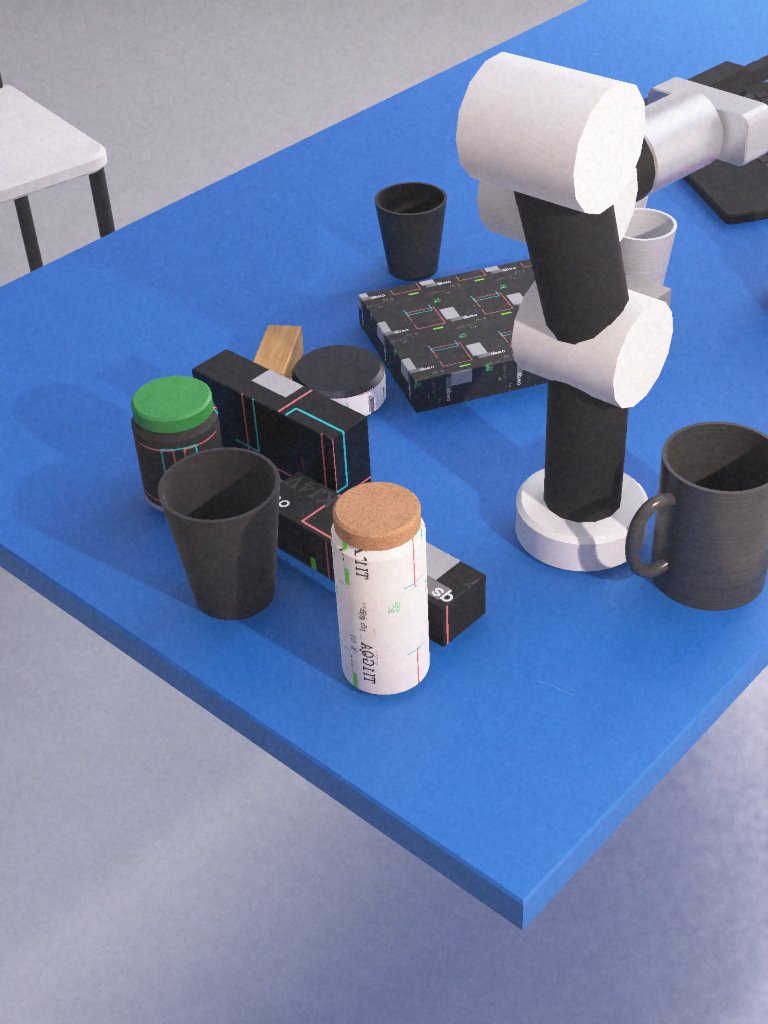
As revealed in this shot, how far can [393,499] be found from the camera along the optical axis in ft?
2.999

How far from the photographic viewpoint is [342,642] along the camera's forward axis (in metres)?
0.969

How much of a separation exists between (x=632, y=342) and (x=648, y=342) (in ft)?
0.083

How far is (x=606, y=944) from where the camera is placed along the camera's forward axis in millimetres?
1625

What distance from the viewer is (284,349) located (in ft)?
4.223

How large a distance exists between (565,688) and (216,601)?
26.6 centimetres

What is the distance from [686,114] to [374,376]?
35.9cm

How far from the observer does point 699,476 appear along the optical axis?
1.061m

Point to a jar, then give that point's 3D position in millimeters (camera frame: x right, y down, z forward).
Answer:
(171, 426), at (-168, -67, 1092)

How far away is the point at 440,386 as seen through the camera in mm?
1242

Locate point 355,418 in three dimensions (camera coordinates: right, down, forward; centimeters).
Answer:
(-2.3, -7.5, 110.5)

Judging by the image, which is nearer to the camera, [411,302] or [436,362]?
[436,362]

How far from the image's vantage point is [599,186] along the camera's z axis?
834 millimetres

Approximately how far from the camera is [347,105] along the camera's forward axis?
357.3 centimetres

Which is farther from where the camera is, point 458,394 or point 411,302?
point 411,302

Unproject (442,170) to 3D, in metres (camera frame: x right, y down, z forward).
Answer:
(0.069, -0.404, 1.638)

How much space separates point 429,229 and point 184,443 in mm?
427

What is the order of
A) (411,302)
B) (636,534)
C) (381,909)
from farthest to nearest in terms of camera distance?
(381,909) > (411,302) > (636,534)
